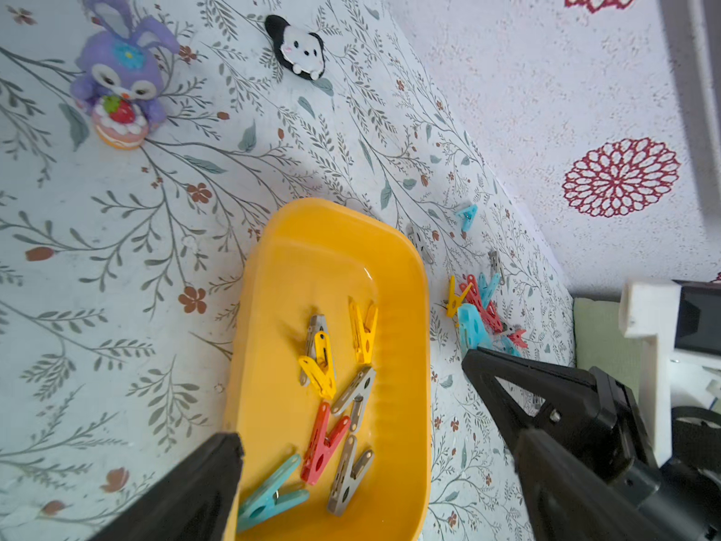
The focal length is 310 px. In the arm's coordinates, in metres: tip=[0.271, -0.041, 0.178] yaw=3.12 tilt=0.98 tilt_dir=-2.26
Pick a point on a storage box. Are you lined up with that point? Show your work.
Storage box: pixel (311, 257)
Where the gripper would land, going straight down: (218, 395)
Error right in the image ≈ 0.061 m
Error up in the image ≈ 0.106 m
Image right, in the arm's axes = (cos(yaw), sin(yaw)) = (cos(3.12), sin(3.12)) = (-1.000, 0.022)
Image up, in the arm's axes = (-sin(yaw), cos(yaw)) = (-0.022, -1.000)
Move = error right × image right + error up × image up = 0.061 × (-1.000, 0.022) + 0.106 × (-0.022, -1.000) = (-0.063, -0.105) m
Target = tip + move = (0.271, -0.041) + (-0.063, -0.105) = (0.208, -0.146) m
Distance to move = √((-0.063)² + (-0.105)²) = 0.122 m
Lined up (within 0.02 m)? 0.122 ≥ 0.02, so no
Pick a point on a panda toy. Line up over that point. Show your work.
Panda toy: pixel (298, 47)
Where the gripper would land, going straight down: (218, 395)
Error right in the image ≈ 0.034 m
Error up in the image ≈ 0.301 m
Image right, in the arm's axes = (cos(yaw), sin(yaw)) = (cos(3.12), sin(3.12)) = (-1.000, 0.022)
Image up, in the arm's axes = (-sin(yaw), cos(yaw)) = (-0.022, -1.000)
Move = error right × image right + error up × image up = 0.034 × (-1.000, 0.022) + 0.301 × (-0.022, -1.000) = (-0.041, -0.300) m
Target = tip + move = (0.271, -0.041) + (-0.041, -0.300) = (0.230, -0.341) m
Distance to move = √((-0.041)² + (-0.300)²) = 0.303 m
Lined up before the move (within 0.02 m)? 0.303 ≥ 0.02, so no
